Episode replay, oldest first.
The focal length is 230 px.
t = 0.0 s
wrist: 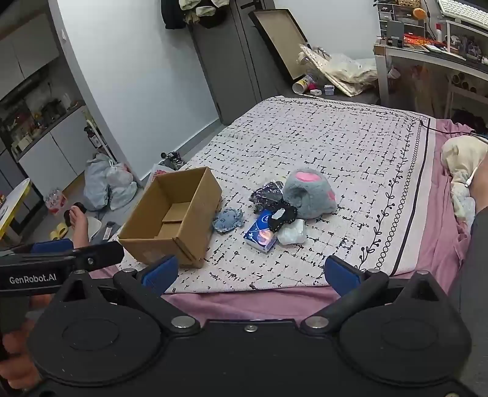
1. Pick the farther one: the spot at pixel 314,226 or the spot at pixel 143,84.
the spot at pixel 143,84
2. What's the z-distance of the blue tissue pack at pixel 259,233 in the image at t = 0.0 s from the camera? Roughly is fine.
approx. 392 mm
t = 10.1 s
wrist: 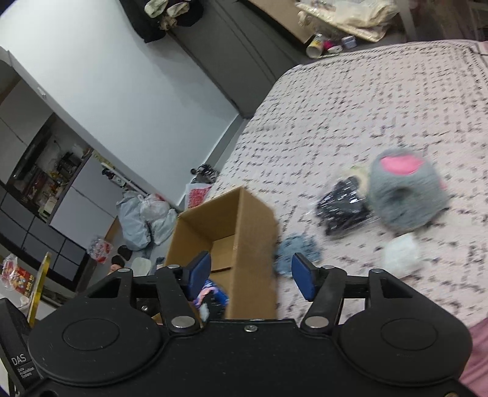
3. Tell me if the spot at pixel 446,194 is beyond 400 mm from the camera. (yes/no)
no
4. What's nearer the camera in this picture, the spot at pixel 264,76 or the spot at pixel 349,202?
the spot at pixel 349,202
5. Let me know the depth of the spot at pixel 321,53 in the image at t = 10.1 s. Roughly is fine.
approx. 728 mm
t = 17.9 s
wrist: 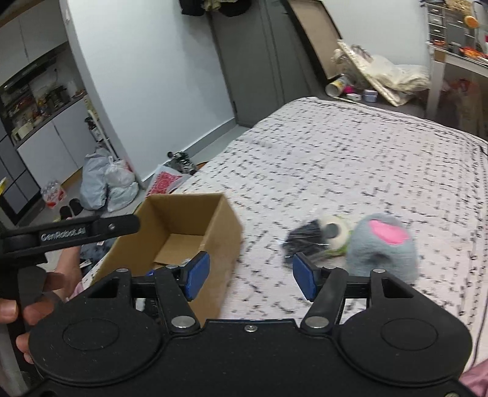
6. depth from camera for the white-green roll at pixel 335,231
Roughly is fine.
approx. 292 mm
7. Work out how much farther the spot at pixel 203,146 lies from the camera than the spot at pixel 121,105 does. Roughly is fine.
approx. 541 mm
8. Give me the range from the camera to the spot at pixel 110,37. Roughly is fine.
approx. 825 mm
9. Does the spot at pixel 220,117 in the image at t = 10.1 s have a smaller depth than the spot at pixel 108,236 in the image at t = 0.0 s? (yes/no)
no
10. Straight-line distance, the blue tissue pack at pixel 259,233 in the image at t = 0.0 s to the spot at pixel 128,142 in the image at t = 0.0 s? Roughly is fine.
approx. 1352 mm
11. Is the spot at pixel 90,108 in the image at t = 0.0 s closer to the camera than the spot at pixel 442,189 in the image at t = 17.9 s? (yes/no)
no
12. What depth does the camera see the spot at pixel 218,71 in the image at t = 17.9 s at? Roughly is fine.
approx. 1487 mm
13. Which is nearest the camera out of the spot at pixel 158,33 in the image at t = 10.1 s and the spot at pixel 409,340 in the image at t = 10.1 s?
the spot at pixel 409,340 in the image at t = 10.1 s
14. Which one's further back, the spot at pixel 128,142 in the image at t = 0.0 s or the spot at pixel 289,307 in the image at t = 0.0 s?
the spot at pixel 128,142 in the image at t = 0.0 s
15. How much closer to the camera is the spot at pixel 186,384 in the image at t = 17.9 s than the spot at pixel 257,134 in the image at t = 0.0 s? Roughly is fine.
676 mm
